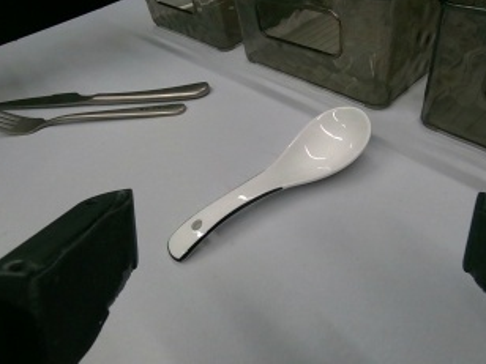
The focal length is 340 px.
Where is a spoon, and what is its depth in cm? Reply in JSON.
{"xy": [328, 144], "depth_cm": 20.9}
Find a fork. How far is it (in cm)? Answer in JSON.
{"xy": [13, 123], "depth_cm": 30.1}
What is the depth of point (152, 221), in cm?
20.1
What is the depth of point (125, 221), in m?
0.079
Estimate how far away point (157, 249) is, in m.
0.186
